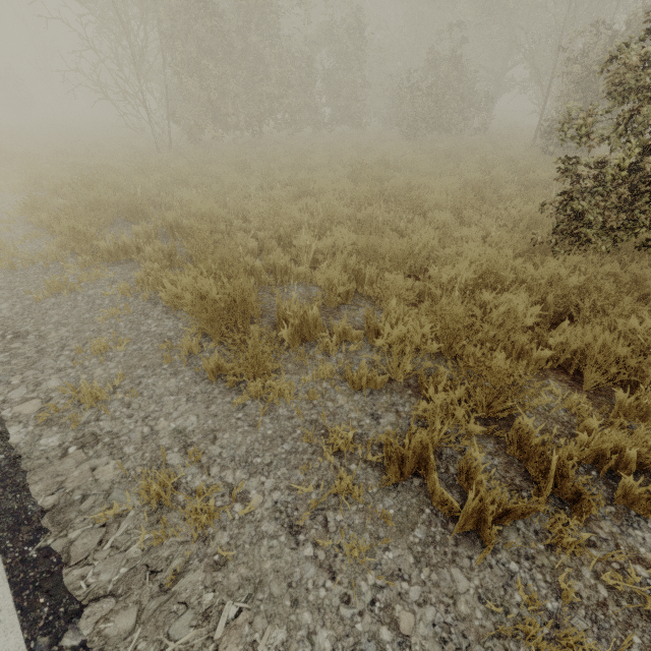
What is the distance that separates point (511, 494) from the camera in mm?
2057

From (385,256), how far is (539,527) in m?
3.63

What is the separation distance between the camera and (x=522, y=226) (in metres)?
5.63

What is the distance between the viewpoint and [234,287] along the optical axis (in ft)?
9.97

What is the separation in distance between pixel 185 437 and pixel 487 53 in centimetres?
2993

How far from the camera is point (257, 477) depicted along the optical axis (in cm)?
215

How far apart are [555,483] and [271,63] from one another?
17654mm

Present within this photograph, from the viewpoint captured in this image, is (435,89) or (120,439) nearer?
(120,439)

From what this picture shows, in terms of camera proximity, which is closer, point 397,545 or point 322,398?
point 397,545

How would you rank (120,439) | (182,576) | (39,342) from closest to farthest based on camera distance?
(182,576), (120,439), (39,342)

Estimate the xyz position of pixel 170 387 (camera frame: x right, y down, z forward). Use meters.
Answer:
(-1.35, 0.54, 2.83)

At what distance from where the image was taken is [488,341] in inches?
133

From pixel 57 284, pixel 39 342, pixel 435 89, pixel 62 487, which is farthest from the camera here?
pixel 435 89

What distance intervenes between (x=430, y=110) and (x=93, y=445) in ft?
63.4

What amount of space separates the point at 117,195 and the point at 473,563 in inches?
329

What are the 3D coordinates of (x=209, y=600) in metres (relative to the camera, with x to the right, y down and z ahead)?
(-0.58, 1.37, 1.62)

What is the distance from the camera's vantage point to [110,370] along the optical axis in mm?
3000

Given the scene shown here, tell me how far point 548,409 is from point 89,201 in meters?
7.82

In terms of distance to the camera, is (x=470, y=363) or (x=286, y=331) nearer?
(x=470, y=363)

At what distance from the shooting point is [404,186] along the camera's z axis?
23.9 feet

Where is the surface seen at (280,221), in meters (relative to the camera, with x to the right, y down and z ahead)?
(-0.77, -1.78, 5.55)

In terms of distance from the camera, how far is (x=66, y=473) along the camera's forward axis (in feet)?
7.06

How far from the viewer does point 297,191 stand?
7.91 metres
